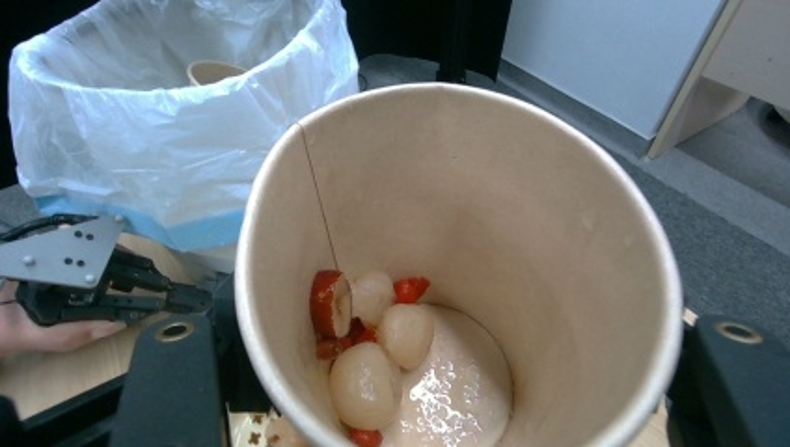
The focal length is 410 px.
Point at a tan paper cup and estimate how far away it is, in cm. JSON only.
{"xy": [431, 179], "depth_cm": 12.2}
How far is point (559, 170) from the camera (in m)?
0.093
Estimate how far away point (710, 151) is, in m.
1.486
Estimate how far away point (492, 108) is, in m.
0.095
